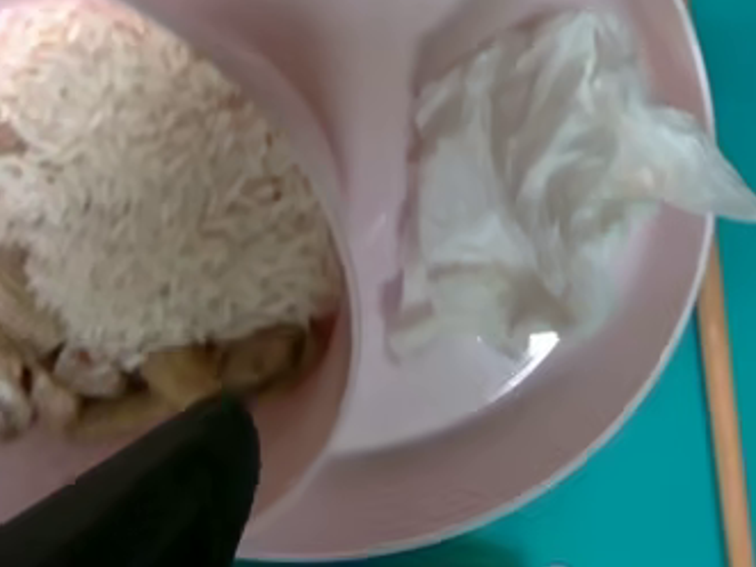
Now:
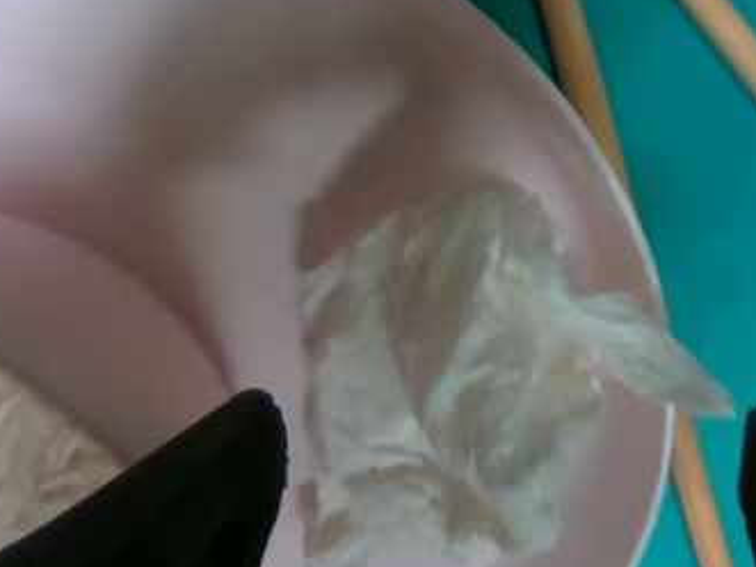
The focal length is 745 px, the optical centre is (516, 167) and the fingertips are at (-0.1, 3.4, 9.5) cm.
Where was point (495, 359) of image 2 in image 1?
[584, 147]
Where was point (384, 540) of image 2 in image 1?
[456, 324]
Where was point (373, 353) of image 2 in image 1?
[474, 153]
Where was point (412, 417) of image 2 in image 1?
[497, 213]
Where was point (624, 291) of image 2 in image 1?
[686, 111]
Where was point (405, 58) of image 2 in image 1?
out of view
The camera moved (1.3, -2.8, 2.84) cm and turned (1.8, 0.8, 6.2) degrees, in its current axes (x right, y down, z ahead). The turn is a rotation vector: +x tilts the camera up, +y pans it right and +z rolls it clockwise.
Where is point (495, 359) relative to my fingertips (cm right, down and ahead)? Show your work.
Match in image 1: (584, 147)
Lens distortion: small
With the camera's turn undone = (584, 147) rotated by (-1.8, -0.8, -6.2) degrees = (572, 164)
Parallax in y = 164 - 359 = -195 px
Pixels from centre = 164 - 167 = -3 px
Depth = (focal length * move down - pixels from centre * move ahead) / parallax = (745 * (-2.8) - (-3) * 2.84) / (-195) = (-2086 - (-8.52)) / (-195) = -2077.48 / (-195) = 10.7 cm
Right of the camera = (x - centre x) * depth / focal length = (495 - 516) * 10.7 / 745 = -0.3 cm
Down from the camera = (y - centre y) * depth / focal length = (359 - 167) * 10.7 / 745 = 2.8 cm
From the fingertips = (right, down, depth) - fingertips = (-0.3, 2.8, 10.7) - (-0.1, 3.4, 9.5) = (-0.2, -0.6, 1.2) cm
Between the fingers? maybe
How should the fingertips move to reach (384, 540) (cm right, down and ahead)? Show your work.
Match in image 1: (456, 324)
Lens distortion: small
With the camera's turn undone = (456, 324) rotated by (-1.8, -0.8, -6.2) degrees = (464, 355)
Parallax in y = 355 - 540 = -185 px
Pixels from centre = 355 - 167 = 188 px
Depth = (focal length * move down - pixels from centre * move ahead) / parallax = (745 * (-2.8) - 188 * 2.84) / (-185) = (-2086 - 533.92) / (-185) = -2619.92 / (-185) = 14.2 cm
Right of the camera = (x - centre x) * depth / focal length = (384 - 516) * 14.2 / 745 = -2.5 cm
Down from the camera = (y - centre y) * depth / focal length = (540 - 167) * 14.2 / 745 = 7.1 cm
From the fingertips = (right, down, depth) - fingertips = (-2.5, 7.1, 14.2) - (-0.1, 3.4, 9.5) = (-2.4, 3.7, 4.7) cm
Between the fingers? no
